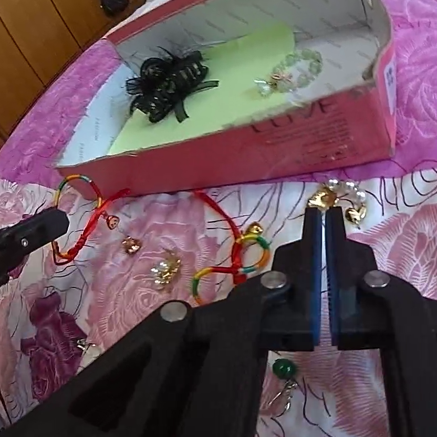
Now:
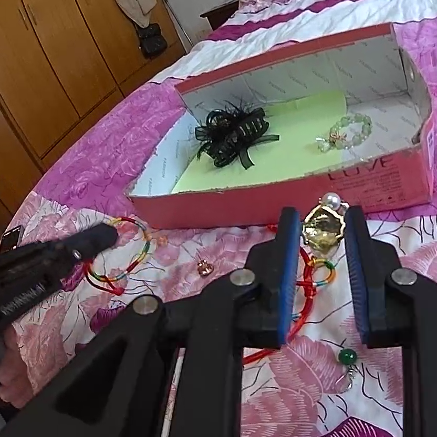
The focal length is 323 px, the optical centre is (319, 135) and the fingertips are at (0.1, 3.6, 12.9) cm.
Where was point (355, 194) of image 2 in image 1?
[292, 149]
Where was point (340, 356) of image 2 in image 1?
[275, 367]
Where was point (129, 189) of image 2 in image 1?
[58, 158]
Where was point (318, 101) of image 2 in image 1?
[262, 39]
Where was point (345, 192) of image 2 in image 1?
[279, 147]
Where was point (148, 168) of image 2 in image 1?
[78, 132]
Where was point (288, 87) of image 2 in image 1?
[226, 25]
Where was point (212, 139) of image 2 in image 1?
[143, 92]
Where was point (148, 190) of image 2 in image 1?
[79, 157]
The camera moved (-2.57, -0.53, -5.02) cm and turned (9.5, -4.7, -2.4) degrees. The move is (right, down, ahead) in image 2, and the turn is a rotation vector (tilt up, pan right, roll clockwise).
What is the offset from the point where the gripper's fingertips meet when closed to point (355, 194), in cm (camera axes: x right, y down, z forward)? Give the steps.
Same point in image 1: (292, 149)
Lens distortion: small
Without the rotation = (292, 149) rotated by (-9.5, 4.7, 2.4) degrees = (317, 203)
Shift in x = 317 - 355 = -38 px
Pixels from centre = 317 - 319 = -2 px
Depth = (focal length * move right - pixels from centre * move ahead) / shift = (323 * (-2.57) - (-2) * (-5.02)) / (-38) = (-830.11 - 10.04) / (-38) = -840.15 / (-38) = 22.1 cm
Right of the camera = (x - centre x) * depth / focal length = (355 - 319) * 22.1 / 323 = 2.5 cm
Down from the camera = (y - centre y) * depth / focal length = (194 - 135) * 22.1 / 323 = 4.0 cm
From the fingertips = (right, down, depth) - fingertips = (2.5, 4.0, 22.1) - (0.1, 3.6, 12.9) = (2.4, 0.4, 9.2) cm
Would the fingertips close on that exact spot? no
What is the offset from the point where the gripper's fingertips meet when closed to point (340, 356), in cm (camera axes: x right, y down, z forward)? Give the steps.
Same point in image 1: (275, 367)
Lens distortion: noticeable, but triangulation still works here
Without the rotation = (275, 367) rotated by (-9.5, 4.7, 2.4) degrees = (285, 455)
Shift in y = 455 - 356 = 99 px
Pixels from centre = 455 - 135 = 320 px
Depth = (focal length * move down - pixels from centre * move ahead) / shift = (323 * (-0.53) - 320 * (-5.02)) / 99 = (-171.19 - (-1606.4)) / 99 = 1435.21 / 99 = 14.5 cm
Right of the camera ≈ 1.2 cm
Down from the camera ≈ 12.0 cm
From the fingertips = (right, down, depth) - fingertips = (1.2, 12.0, 14.5) - (0.1, 3.6, 12.9) = (1.1, 8.4, 1.6) cm
Would the fingertips close on that exact spot? no
